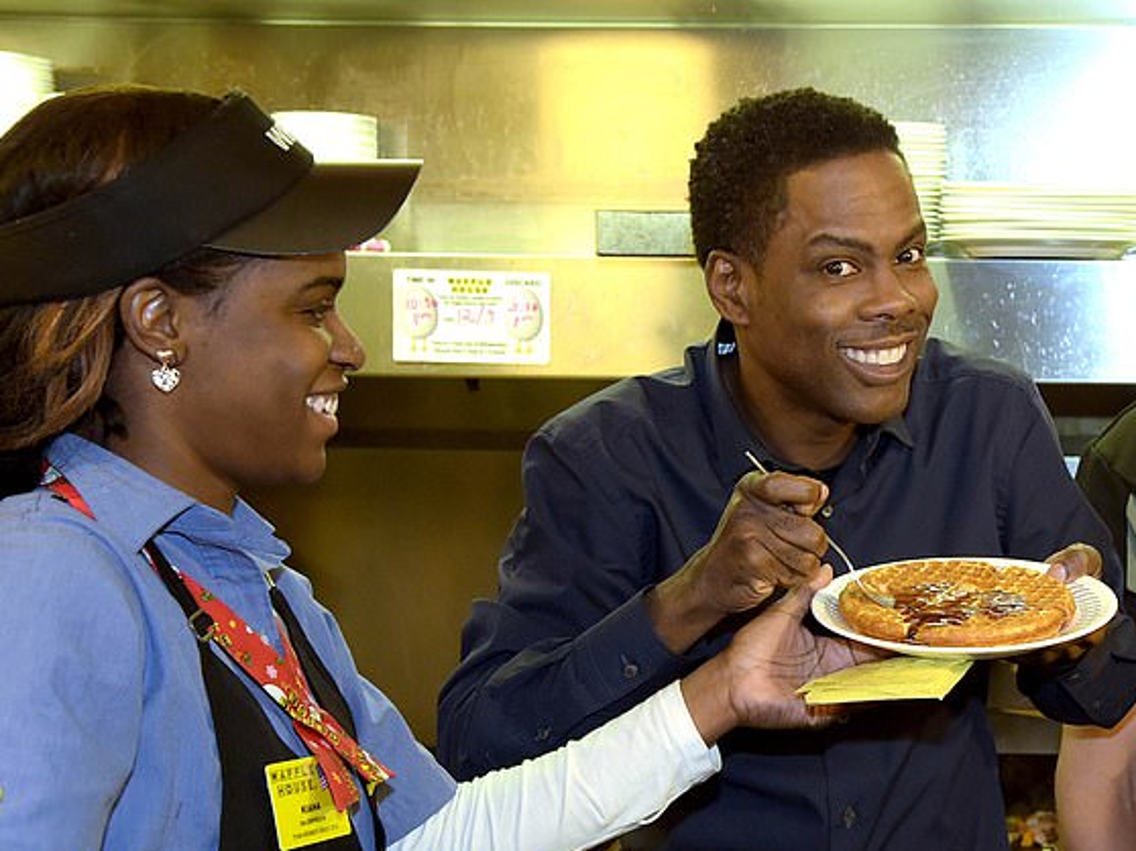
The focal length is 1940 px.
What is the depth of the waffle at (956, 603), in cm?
184.4
